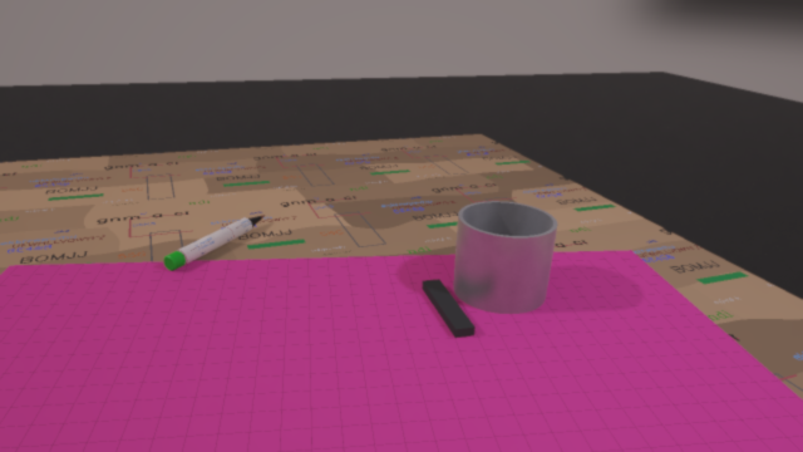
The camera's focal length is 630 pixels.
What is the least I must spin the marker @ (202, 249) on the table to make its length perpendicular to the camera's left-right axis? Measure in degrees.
25
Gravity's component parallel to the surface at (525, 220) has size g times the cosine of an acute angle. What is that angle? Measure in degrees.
0
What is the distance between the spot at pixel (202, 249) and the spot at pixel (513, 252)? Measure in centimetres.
23.9
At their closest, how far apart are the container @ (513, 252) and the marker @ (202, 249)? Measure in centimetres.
18.4
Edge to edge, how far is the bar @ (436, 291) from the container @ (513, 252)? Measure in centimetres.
0.8
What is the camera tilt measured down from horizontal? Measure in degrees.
22
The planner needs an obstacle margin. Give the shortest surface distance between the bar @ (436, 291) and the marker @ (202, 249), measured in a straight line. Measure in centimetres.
16.7
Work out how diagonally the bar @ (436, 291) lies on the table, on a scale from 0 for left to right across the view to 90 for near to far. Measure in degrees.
73
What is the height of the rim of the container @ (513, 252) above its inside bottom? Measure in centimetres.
4.8
